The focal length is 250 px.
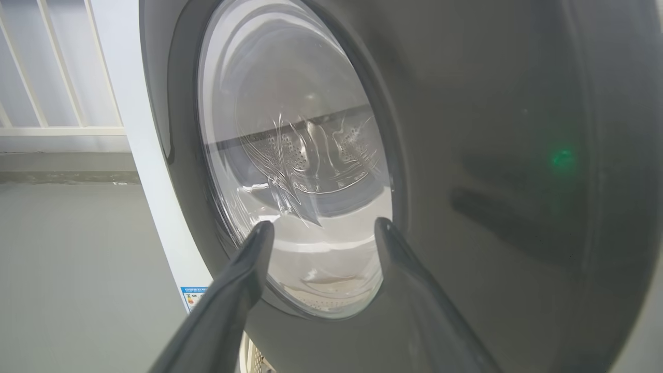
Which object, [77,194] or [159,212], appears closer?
[159,212]

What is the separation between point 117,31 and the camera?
303 mm

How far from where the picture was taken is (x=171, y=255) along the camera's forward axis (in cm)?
47.1

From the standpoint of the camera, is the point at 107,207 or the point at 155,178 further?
the point at 107,207

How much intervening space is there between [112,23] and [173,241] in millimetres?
339

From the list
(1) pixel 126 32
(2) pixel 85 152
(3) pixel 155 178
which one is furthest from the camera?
(2) pixel 85 152

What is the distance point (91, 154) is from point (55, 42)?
0.48 metres

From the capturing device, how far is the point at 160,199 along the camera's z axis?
1.359ft

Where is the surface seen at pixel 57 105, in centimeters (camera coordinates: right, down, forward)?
(-112.4, -30.7, 99.2)

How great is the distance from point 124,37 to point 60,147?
4.245 ft

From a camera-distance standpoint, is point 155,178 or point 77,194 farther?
point 77,194

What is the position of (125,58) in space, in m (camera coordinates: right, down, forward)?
(-0.263, -0.156, 0.316)

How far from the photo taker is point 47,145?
3.666 ft

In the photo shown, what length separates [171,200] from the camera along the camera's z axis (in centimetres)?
41.7

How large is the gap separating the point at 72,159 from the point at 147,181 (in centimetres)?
112.8

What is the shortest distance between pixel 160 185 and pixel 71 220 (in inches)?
32.70

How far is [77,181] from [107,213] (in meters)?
0.26

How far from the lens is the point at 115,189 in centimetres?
104.4

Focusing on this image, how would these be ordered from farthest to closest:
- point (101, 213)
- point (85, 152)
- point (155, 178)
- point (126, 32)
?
point (85, 152) > point (101, 213) > point (155, 178) > point (126, 32)

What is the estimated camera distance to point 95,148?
1146 mm

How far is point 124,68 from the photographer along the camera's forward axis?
322 mm

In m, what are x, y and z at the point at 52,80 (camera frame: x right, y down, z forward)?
(-1.100, -0.397, 0.945)

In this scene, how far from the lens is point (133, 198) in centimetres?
101.5
